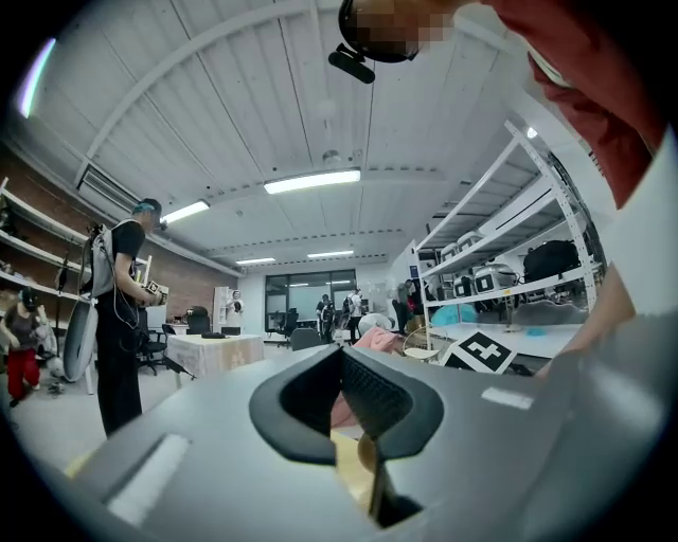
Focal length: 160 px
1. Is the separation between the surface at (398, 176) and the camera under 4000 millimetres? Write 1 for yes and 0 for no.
1
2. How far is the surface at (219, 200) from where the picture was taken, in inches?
Around 79.3 inches
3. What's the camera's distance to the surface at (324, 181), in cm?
Around 180.0 centimetres
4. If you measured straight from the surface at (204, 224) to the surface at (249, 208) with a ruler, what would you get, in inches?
Around 41.1 inches
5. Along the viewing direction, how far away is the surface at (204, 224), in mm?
Around 2467 millimetres
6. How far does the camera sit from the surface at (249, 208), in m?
Around 2.415 metres
